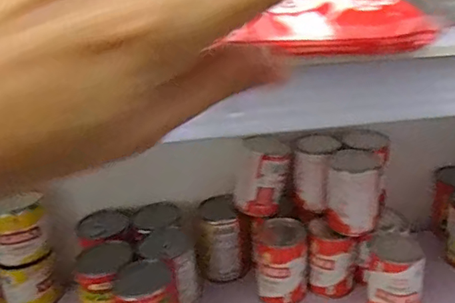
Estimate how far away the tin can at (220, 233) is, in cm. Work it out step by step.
Opposite edges: (219, 195), (223, 283)
Real size ≈ 13.8 cm
Size in pixels = √((223 - 219)² + (283 - 195)²) = 88 px
Focal length ≈ 490 px
Distance from the camera = focal length · real size / size in pixels = 490 · 13.8 / 88 = 76.8 cm
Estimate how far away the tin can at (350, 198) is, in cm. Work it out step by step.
Opposite edges: (357, 150), (349, 237)
Real size ≈ 12.6 cm
Size in pixels = √((357 - 349)² + (237 - 150)²) = 87 px
Distance from the camera = focal length · real size / size in pixels = 490 · 12.6 / 87 = 71.0 cm
